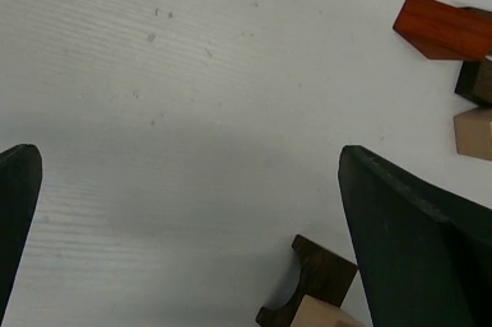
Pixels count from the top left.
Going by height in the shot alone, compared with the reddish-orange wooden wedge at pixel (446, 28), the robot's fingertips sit lower.
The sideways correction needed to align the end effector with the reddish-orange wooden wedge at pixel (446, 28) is 6.4 in to the right.
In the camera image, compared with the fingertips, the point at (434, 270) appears lower.
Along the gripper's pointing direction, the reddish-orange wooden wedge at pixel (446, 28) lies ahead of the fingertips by 6.5 in.
